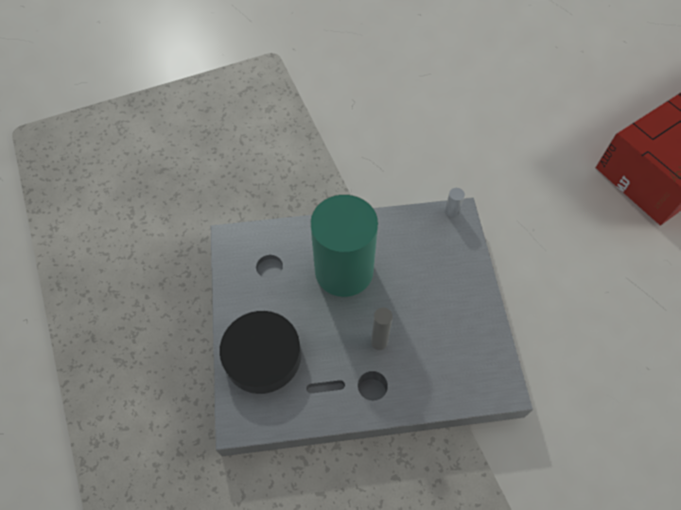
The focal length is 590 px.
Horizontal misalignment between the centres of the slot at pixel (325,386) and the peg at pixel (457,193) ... 165 mm
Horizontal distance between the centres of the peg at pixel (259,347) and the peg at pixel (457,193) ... 178 mm
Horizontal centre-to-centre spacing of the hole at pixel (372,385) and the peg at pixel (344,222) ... 86 mm
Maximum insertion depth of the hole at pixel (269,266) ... 6 mm
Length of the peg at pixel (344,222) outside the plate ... 65 mm
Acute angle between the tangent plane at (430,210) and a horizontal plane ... 0°
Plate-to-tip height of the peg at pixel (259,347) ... 15 mm
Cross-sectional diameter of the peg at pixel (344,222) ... 42 mm
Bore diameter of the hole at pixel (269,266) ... 19 mm
